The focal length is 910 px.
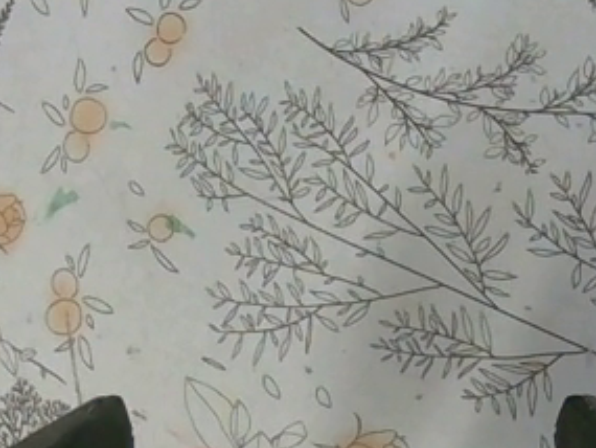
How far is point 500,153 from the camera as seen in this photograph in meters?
0.232

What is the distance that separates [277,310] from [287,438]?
0.116 feet

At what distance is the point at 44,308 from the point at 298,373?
85 millimetres

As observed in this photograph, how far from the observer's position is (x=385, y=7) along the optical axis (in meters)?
0.249

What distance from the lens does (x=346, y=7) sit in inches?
9.96

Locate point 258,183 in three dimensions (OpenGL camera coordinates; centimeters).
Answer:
(-1.1, 1.1, -25.7)

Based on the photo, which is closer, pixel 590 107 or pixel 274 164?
pixel 590 107

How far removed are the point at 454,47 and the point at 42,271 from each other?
14.0 centimetres

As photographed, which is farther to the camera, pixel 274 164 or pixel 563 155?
pixel 274 164

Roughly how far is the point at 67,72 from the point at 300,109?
0.257 feet

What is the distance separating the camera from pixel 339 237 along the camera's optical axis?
0.808ft

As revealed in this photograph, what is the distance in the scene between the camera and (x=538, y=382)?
0.222 metres

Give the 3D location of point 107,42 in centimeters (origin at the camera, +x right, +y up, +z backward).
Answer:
(-5.7, 5.4, -28.1)

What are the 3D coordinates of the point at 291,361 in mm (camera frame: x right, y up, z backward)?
(-1, -38, -248)

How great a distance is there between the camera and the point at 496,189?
0.232 metres

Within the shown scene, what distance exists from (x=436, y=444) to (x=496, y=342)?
0.031m

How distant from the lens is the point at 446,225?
0.773ft

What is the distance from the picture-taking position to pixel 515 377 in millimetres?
224

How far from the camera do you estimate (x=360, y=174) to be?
0.807ft

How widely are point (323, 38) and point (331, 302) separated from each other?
0.073 meters
